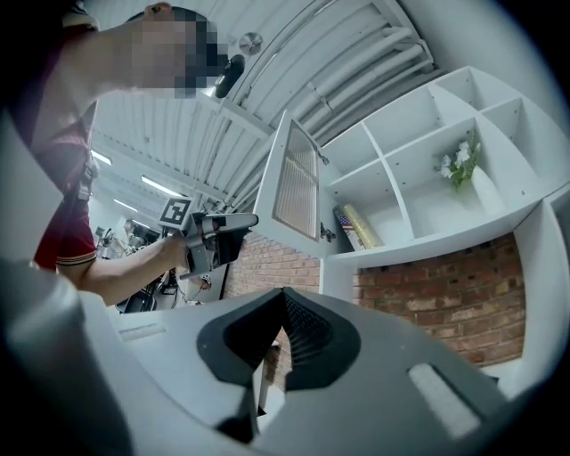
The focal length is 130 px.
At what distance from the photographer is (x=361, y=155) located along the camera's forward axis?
0.695 m

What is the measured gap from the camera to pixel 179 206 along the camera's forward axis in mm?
207

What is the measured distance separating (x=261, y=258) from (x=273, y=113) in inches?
66.72

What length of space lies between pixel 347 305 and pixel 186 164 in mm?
3093

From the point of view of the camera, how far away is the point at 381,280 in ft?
1.662

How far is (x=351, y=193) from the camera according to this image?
0.579 m

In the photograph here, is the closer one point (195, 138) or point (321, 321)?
point (321, 321)

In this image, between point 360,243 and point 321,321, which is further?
point 360,243

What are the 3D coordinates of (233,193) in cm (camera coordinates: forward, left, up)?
(223.7, 91.1, 52.3)

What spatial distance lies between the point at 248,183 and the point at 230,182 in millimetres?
828

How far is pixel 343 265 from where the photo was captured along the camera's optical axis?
522 millimetres

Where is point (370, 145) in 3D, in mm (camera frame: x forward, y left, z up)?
(625, -481, 441)

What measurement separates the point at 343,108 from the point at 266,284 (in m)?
1.739

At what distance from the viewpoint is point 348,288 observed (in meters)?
0.514

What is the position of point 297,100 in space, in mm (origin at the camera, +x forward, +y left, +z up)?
(1172, -132, 1359)

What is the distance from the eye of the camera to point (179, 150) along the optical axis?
1.853 meters

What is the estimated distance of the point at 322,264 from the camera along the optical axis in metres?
0.451

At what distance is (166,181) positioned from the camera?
2.412m

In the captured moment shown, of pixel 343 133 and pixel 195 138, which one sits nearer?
pixel 343 133

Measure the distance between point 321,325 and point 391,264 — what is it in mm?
585

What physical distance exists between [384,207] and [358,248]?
294 millimetres

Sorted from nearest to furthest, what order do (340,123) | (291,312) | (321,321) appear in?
1. (321,321)
2. (291,312)
3. (340,123)

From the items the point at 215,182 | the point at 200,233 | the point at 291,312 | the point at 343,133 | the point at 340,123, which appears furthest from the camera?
the point at 215,182
